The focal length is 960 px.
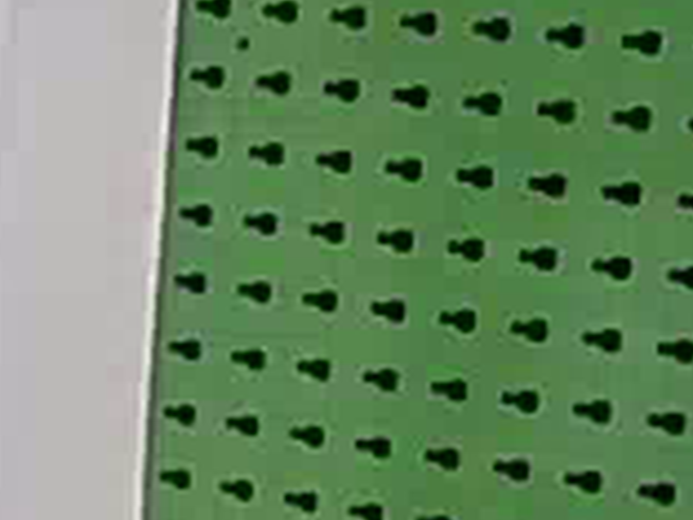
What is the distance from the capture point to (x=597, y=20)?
0.62 metres

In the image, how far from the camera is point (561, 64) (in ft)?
2.06

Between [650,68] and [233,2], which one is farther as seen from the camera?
[233,2]

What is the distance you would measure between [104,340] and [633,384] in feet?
1.17

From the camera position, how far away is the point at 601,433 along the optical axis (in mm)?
641

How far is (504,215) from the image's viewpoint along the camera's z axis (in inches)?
25.46

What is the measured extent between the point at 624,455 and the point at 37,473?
0.38m

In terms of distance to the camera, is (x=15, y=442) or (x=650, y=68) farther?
(x=650, y=68)

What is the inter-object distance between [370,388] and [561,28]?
28.0 centimetres

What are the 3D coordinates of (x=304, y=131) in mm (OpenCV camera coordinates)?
(-28, -90, 678)

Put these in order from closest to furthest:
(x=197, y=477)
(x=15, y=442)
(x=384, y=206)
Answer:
(x=15, y=442), (x=384, y=206), (x=197, y=477)

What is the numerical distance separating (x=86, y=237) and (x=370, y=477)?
25.7 cm

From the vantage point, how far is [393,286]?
0.67m

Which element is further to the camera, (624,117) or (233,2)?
(233,2)

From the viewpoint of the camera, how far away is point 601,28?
2.034 feet

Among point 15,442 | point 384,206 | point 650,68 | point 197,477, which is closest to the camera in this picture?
point 15,442

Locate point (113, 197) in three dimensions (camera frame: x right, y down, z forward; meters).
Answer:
(-0.151, -0.041, 0.641)

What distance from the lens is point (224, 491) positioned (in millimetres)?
717

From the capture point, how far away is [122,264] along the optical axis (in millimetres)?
666

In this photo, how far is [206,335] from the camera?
71.0cm

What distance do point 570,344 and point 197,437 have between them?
282 millimetres

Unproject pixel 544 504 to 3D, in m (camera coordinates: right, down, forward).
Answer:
(0.137, 0.169, 0.655)

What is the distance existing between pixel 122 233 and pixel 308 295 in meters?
0.14
